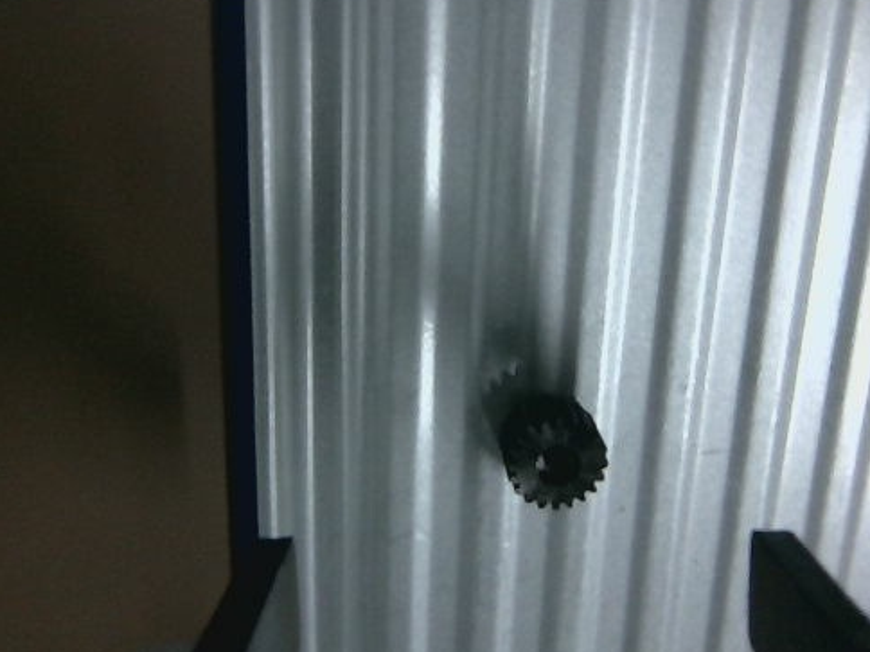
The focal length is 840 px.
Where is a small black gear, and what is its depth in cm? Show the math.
Pixel: (554, 449)
Edges: (552, 396), (552, 507)
Size in the image = 507 - 396 = 111 px
Actual size ≈ 2.3 cm
Distance from the camera = focal length · actual size / size in the image = 840 · 2.3 / 111 = 17.4 cm
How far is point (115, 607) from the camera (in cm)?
19.4
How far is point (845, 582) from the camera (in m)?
0.200
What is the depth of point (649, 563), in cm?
19.6
